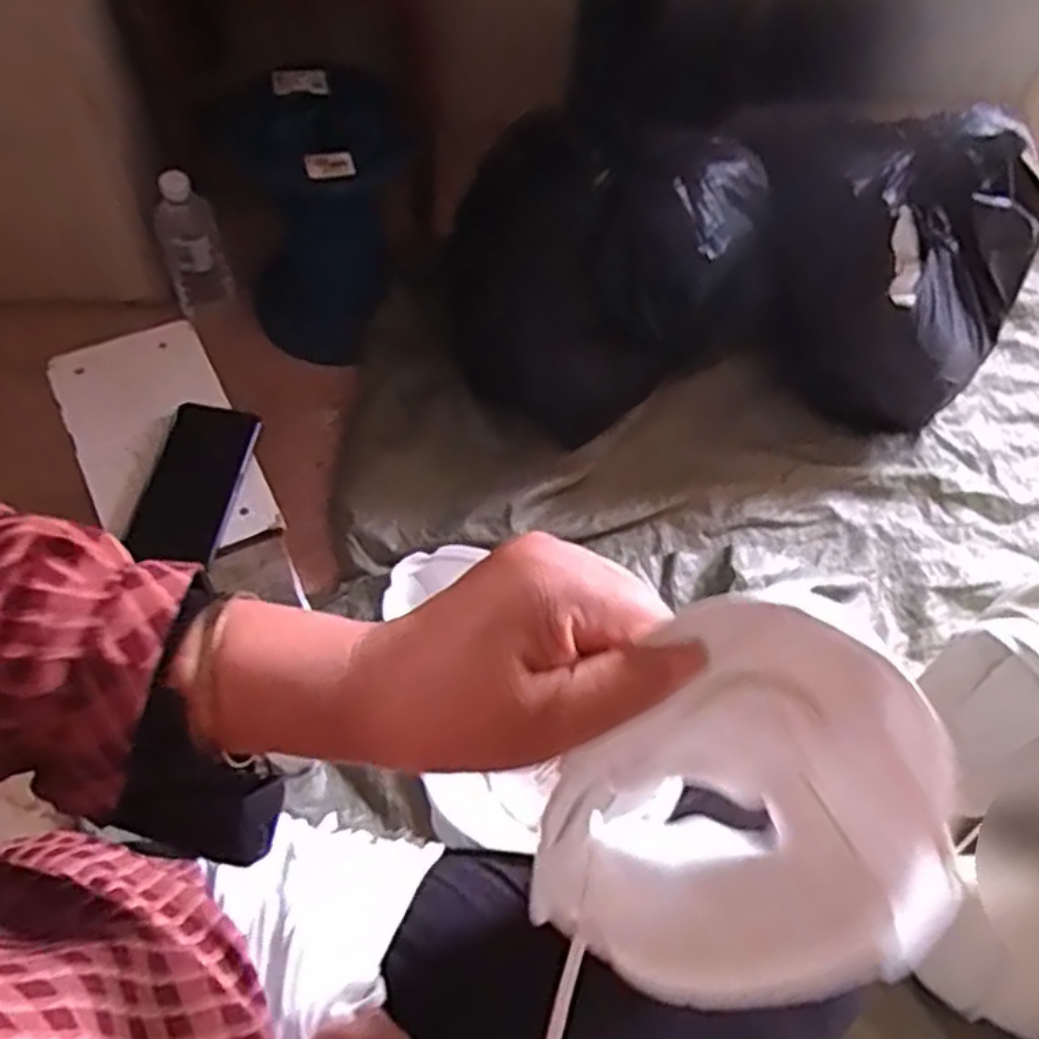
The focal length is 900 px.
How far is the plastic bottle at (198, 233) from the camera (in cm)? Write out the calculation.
Opposite edges: (167, 170), (209, 306)
Real size ≈ 16.7 cm
Apparent size = √((209 − 167)² + (306 − 170)²) = 142 px
Depth = focal length × real size ÷ apparent size = 900 × 16.7 ÷ 142 = 105.8 cm
